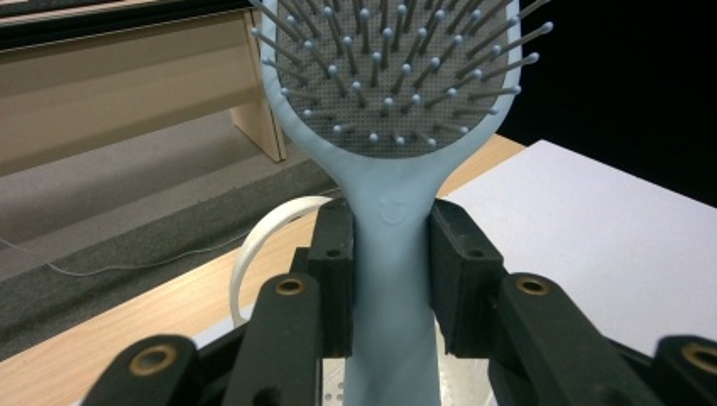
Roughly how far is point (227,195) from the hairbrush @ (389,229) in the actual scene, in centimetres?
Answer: 166.2 centimeters
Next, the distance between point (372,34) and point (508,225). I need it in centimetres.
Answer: 35.6 centimeters
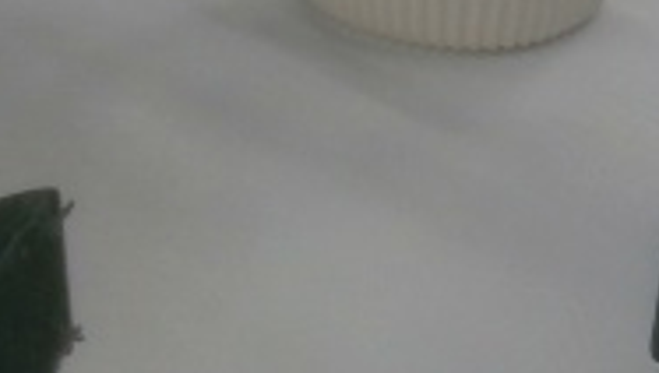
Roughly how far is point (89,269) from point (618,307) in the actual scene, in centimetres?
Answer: 15.4 centimeters
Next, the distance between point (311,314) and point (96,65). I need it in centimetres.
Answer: 17.0 centimeters
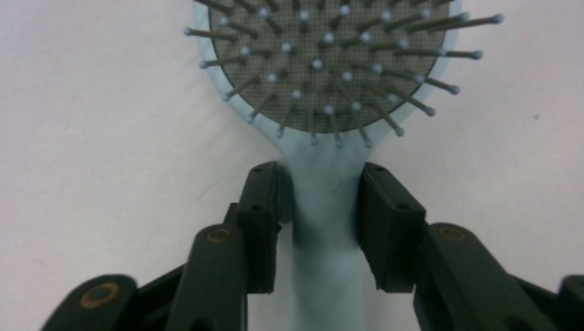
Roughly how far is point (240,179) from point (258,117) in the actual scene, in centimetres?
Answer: 3.3 centimeters
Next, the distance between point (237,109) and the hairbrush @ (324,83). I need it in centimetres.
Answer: 2.5 centimeters
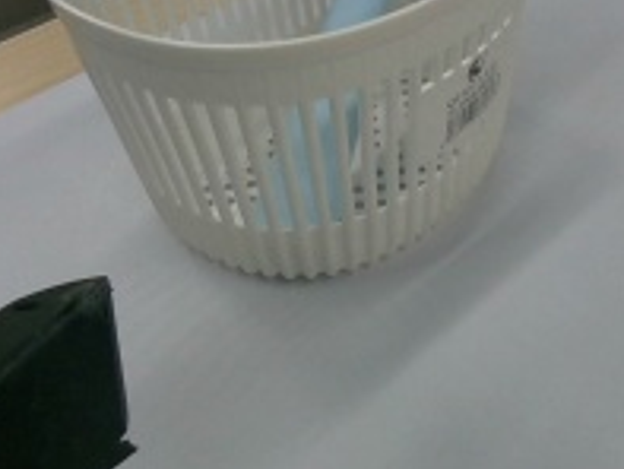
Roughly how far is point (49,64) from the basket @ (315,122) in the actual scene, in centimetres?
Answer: 27.1 centimeters
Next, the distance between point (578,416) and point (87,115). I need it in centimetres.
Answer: 24.8 centimeters
